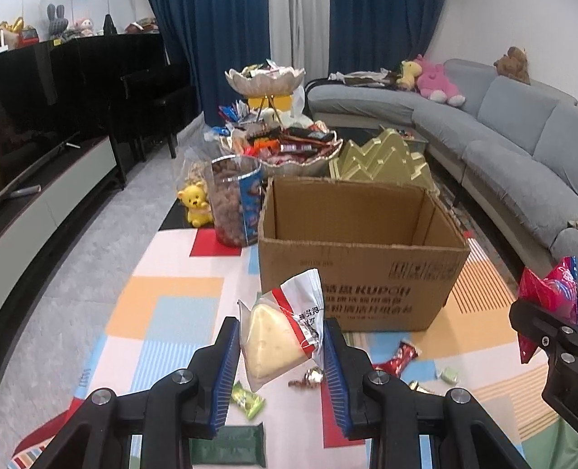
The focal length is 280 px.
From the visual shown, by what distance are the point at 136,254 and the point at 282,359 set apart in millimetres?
1200

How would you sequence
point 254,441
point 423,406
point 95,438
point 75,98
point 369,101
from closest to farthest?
point 95,438
point 423,406
point 254,441
point 75,98
point 369,101

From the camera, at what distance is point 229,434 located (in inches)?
9.33

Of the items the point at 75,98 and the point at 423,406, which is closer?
the point at 423,406

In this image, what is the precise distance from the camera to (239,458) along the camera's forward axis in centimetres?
21.6

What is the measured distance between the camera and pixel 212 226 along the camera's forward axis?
21.60 inches

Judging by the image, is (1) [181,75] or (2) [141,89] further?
(1) [181,75]

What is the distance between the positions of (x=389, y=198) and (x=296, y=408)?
1.005 feet

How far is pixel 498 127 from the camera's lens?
4.714ft

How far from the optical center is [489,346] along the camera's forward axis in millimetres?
315

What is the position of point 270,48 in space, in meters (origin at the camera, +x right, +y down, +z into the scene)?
(-0.152, -1.735, 2.155)

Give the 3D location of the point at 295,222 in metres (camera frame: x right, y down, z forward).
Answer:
(0.009, -0.018, 0.419)

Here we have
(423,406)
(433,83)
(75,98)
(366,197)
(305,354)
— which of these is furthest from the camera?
(433,83)

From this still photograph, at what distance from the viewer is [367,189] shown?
0.380 metres

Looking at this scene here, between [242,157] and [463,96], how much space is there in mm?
2267

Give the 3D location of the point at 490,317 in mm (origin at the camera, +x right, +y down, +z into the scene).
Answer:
(335, 129, 356)

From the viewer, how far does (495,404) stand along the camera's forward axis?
0.241 m

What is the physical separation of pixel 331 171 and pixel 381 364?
0.348 m

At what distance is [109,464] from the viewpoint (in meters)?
0.038

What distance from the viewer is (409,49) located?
2.132 metres

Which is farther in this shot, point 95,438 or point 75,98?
point 75,98

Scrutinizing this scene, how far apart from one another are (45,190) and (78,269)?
412 mm

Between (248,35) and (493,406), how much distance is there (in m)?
2.804
